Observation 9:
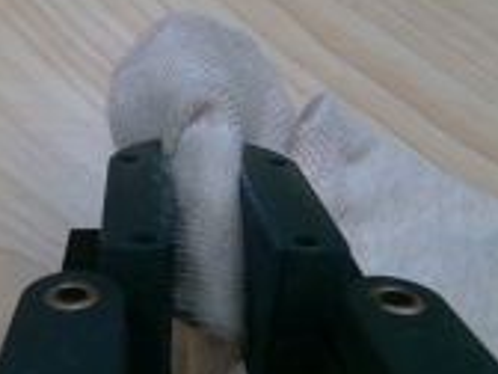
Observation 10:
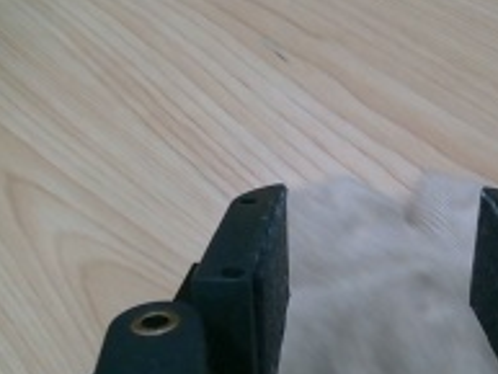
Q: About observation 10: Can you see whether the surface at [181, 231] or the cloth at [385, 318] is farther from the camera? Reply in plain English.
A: Of the pair the surface at [181, 231] and the cloth at [385, 318], the one farther out is the surface at [181, 231].
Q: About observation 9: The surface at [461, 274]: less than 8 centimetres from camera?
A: No.
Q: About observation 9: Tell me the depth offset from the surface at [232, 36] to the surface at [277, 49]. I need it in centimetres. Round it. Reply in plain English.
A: The front-to-back separation from the surface at [232, 36] back to the surface at [277, 49] is 6 centimetres.
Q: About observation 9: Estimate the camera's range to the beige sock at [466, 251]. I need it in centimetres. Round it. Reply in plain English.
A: The distance between the camera and the beige sock at [466, 251] comes out to 15 centimetres.
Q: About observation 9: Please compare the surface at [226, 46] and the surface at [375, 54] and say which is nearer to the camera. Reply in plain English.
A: In the comparison between the surface at [226, 46] and the surface at [375, 54], the closer to the camera is the surface at [226, 46].
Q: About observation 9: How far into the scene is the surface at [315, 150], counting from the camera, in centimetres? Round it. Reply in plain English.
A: The camera sees the surface at [315, 150] at a depth of 16 centimetres.
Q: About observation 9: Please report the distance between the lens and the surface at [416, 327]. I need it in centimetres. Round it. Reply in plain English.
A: The camera sees the surface at [416, 327] at a depth of 7 centimetres.
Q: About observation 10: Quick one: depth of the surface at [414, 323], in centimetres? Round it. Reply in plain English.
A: The camera sees the surface at [414, 323] at a depth of 15 centimetres.
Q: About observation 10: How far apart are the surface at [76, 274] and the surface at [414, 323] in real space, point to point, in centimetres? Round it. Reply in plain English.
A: In the real scene, the surface at [76, 274] and the surface at [414, 323] are separated by 10 centimetres, point to point.
